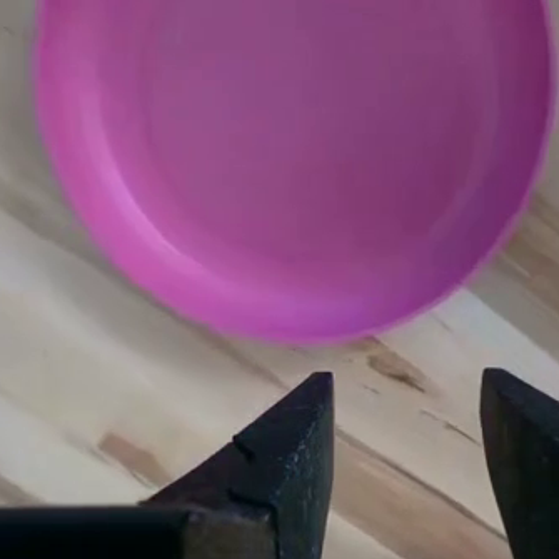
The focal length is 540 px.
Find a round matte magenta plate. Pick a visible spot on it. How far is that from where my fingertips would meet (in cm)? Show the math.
Where the fingertips would meet: pixel (411, 392), depth: about 10.9 cm
Round matte magenta plate: pixel (294, 141), depth: about 23.0 cm
Forward = object depth - fingertip depth = 23.0 - 10.9 = 12.1 cm
Right of the fingertips: about -3.8 cm
Down from the fingertips: about -8.7 cm
Distance = sqrt(forward^2 + right^2 + down^2) = sqrt(12.1^2 + (-3.8)^2 + (-8.7)^2) = 15.4 cm
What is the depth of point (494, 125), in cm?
22.3
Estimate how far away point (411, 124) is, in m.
0.228
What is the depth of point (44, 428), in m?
0.269
